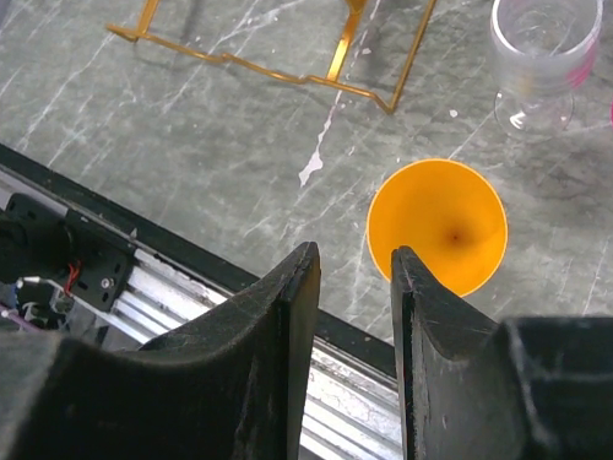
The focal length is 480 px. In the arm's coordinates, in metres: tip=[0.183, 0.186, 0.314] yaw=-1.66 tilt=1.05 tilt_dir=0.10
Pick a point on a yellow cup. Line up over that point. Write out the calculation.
Yellow cup: pixel (435, 206)
Going straight down, the gripper lands at: (455, 259)
Offset right in the image ≈ -0.013 m
Offset up in the image ≈ 0.037 m
Image right, in the arm's axes = (cos(yaw), sin(yaw)) = (cos(-1.66), sin(-1.66)) = (-0.089, -0.996)
Image up, in the arm's axes = (-sin(yaw), cos(yaw)) = (0.996, -0.089)
Move = offset right * image right + offset up * image up = -0.013 * (-0.089, -0.996) + 0.037 * (0.996, -0.089) = (0.038, 0.010) m
New position = tip + move = (0.183, 0.186) + (0.038, 0.010) = (0.221, 0.196) m
Distance to move = sqrt(0.038^2 + 0.010^2) = 0.039 m
Already lined up (within 0.02 m)? 0.039 >= 0.02, so no
